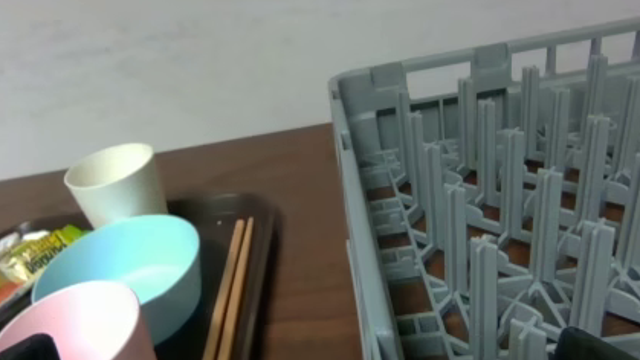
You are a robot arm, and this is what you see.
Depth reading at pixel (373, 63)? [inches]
23 inches
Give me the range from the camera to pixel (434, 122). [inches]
19 inches
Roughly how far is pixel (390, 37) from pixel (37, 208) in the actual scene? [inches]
18 inches
